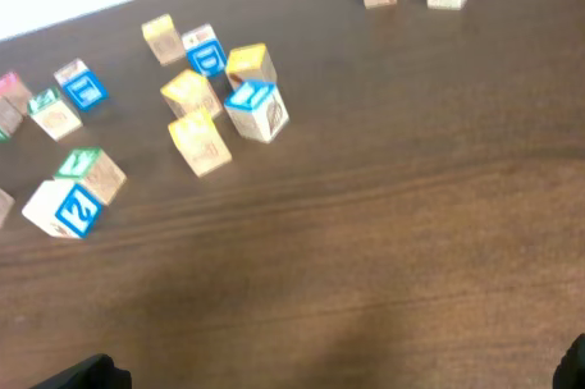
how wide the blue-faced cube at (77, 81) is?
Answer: 3.0 cm
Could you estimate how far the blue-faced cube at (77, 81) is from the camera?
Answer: 39.2 cm
